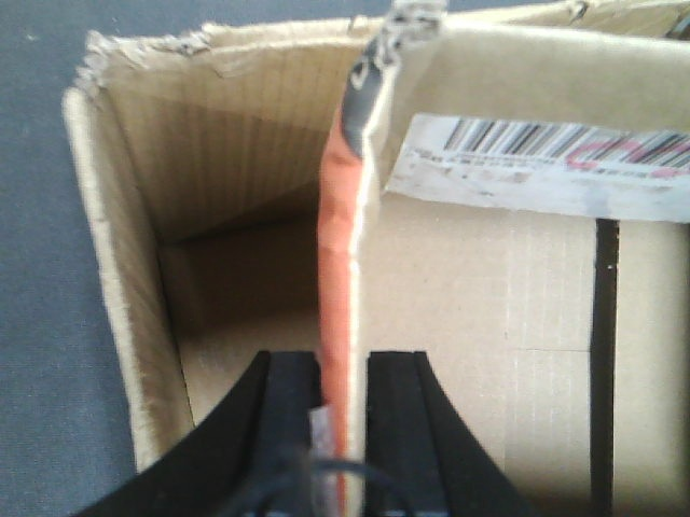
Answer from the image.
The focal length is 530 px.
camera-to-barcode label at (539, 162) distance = 140 millimetres
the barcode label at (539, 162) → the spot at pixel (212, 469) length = 111 millimetres
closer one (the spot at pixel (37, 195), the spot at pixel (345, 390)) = The spot at pixel (345, 390)
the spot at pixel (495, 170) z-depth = 152 millimetres
